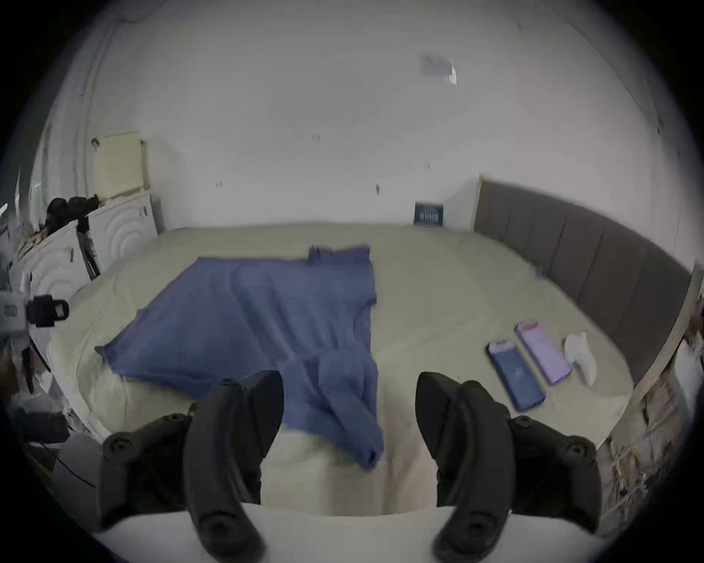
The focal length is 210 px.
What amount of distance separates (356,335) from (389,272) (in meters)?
0.264

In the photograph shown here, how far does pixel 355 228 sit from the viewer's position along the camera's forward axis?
991 mm

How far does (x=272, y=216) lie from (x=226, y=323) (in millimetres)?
944

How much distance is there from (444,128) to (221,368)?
136.2 centimetres

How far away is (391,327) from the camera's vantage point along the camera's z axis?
1.257 ft

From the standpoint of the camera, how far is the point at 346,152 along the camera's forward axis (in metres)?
0.974

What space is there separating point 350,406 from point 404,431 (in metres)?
0.079

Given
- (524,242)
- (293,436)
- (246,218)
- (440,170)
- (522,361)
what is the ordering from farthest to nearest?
(246,218) > (440,170) > (524,242) > (522,361) > (293,436)

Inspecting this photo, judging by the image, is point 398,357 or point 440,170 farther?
point 440,170

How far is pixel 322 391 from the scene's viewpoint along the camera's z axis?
253 millimetres

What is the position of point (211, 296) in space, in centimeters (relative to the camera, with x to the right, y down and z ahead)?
(-34.3, 3.5, 43.3)

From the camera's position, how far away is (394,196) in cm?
108.6

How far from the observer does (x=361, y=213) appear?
3.734 ft

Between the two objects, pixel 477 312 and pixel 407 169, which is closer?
pixel 477 312

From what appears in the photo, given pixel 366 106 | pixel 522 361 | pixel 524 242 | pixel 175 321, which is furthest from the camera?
pixel 366 106

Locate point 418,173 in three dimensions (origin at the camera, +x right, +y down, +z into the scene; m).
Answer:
(0.370, -0.601, 1.017)

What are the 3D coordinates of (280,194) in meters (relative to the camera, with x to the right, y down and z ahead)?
(-0.408, -0.501, 1.085)

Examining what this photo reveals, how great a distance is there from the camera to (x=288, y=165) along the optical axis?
100.4 centimetres

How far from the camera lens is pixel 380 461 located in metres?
0.183

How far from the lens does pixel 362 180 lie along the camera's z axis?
1.049 metres

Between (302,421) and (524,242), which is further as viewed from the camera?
(524,242)

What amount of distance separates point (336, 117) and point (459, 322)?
1108 mm

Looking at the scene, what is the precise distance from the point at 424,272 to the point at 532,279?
1.208 ft
